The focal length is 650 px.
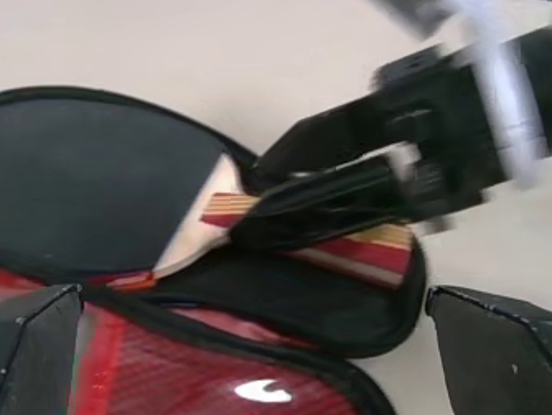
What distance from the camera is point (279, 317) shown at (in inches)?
10.47

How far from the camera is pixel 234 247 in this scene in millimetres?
307

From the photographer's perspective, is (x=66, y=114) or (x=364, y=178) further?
(x=66, y=114)

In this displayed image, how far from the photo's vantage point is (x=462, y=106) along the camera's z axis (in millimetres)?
245

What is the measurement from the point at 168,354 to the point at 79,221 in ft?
0.306

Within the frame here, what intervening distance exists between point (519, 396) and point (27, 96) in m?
0.368

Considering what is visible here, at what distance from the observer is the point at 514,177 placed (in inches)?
9.70

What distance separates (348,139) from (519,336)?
0.717 ft

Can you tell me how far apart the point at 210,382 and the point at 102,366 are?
0.040 m

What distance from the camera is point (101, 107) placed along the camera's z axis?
393mm

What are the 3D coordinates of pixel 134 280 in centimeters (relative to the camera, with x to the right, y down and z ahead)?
(-6.1, 3.2, 27.3)

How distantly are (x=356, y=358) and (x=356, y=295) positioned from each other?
35mm

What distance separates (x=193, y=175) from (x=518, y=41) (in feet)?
0.553

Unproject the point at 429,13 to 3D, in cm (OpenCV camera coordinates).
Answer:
(5.5, -7.1, 25.0)

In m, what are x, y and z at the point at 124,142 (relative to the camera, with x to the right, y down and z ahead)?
(-0.087, -0.037, 0.367)

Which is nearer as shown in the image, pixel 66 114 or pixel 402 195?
pixel 402 195

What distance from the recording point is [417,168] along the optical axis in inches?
10.18

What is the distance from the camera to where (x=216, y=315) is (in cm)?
26.4

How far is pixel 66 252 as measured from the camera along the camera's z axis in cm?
28.2

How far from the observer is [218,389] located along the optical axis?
0.773 feet
